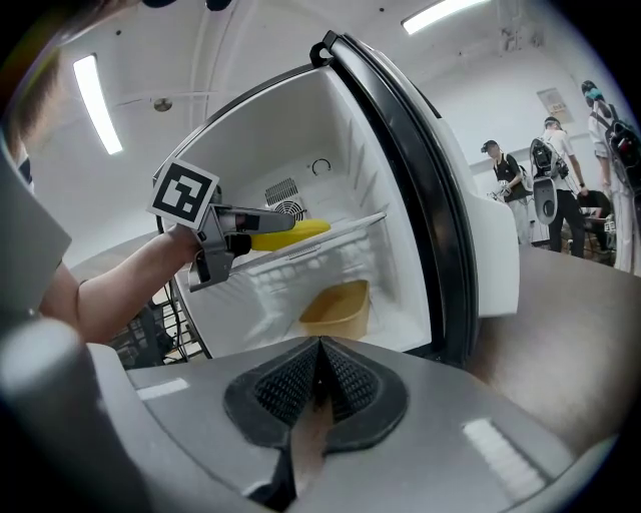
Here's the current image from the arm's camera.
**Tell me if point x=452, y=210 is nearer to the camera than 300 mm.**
yes

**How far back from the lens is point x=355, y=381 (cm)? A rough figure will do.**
roughly 7 cm

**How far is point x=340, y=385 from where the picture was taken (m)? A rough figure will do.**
roughly 0.08 m

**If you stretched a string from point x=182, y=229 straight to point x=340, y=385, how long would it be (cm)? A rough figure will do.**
roughly 23 cm

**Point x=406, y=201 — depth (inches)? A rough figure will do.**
roughly 6 in

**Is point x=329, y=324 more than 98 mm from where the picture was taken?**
yes

